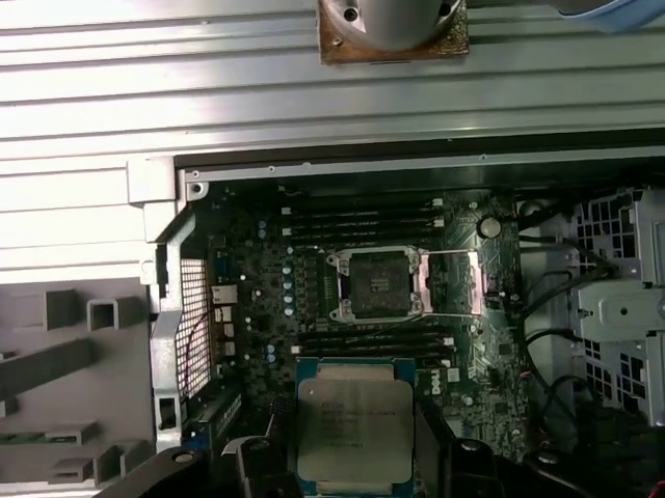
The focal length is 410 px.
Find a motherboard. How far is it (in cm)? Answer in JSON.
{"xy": [389, 274], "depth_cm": 41.1}
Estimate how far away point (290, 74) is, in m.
0.442
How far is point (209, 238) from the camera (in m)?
0.352
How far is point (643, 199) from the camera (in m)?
0.333
